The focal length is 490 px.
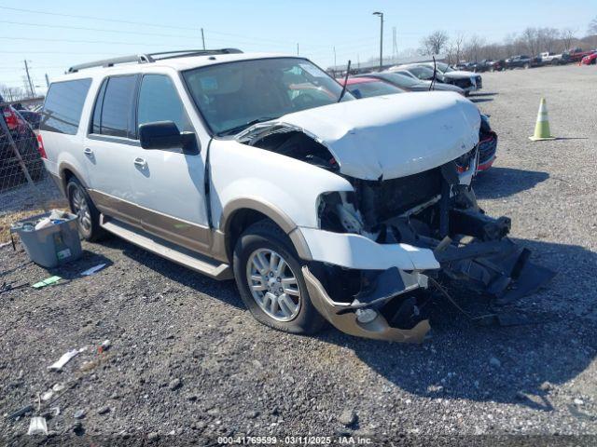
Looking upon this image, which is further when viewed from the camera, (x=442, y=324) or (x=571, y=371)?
(x=442, y=324)

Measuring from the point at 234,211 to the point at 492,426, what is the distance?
7.22 ft

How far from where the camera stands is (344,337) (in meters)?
3.65

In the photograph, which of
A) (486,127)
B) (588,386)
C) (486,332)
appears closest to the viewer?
(588,386)

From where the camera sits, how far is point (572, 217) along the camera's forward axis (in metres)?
5.48

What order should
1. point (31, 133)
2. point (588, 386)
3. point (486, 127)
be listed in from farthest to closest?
1. point (31, 133)
2. point (486, 127)
3. point (588, 386)

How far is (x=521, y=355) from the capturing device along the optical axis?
10.5 feet

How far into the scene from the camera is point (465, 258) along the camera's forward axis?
10.6ft

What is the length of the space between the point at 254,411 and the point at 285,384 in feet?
0.97

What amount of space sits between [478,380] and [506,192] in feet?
14.0

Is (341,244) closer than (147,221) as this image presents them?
Yes

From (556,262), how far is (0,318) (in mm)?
5210

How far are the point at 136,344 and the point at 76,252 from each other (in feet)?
8.06

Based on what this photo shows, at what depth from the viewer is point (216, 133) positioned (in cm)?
390

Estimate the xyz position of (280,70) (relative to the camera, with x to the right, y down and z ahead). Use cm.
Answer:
(-17, -147, 470)

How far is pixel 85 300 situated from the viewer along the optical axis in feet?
15.9

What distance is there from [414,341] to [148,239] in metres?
3.02

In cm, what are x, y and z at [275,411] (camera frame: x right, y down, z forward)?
(-14, 114, 299)

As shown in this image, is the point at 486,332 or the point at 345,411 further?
the point at 486,332

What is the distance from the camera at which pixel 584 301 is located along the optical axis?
375 cm

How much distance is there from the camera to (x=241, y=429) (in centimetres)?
287

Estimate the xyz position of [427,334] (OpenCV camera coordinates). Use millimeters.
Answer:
(911, 786, 3463)

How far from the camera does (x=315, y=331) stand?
3.59m
